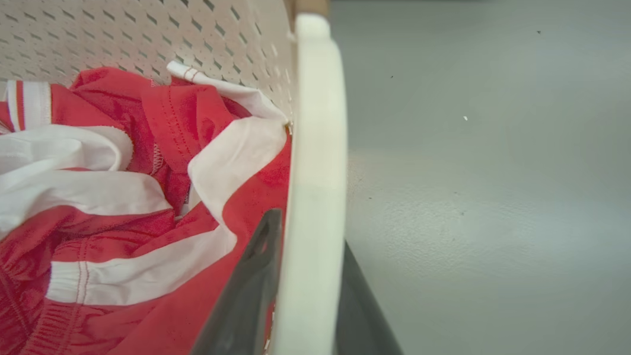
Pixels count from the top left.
Operator: Let me know the depth of point (518,228).
(a) 38 centimetres (b) 78 centimetres (c) 9 centimetres (d) 19 centimetres
Robot: (d) 19 centimetres
Operator: Please compute the straight-line distance between point (617,6) and point (610,319).
(a) 50 centimetres (b) 33 centimetres (c) 75 centimetres (d) 22 centimetres
Robot: (d) 22 centimetres
Operator: From where this photo was taken, how far away is point (146,253)?
(a) 33 centimetres (b) 160 centimetres (c) 73 centimetres (d) 15 centimetres
Robot: (d) 15 centimetres
Operator: So how far away from us is point (567,31) in this picture?
(a) 35 centimetres (b) 22 centimetres (c) 58 centimetres (d) 13 centimetres
Robot: (b) 22 centimetres
Operator: From the camera's viewpoint, is point (364,69) closer in than point (152,284)?
(a) Yes (b) No
Robot: (b) No
Operator: Which sits further from the lens, point (617,6) or point (610,319)?
(a) point (617,6) (b) point (610,319)
Robot: (a) point (617,6)
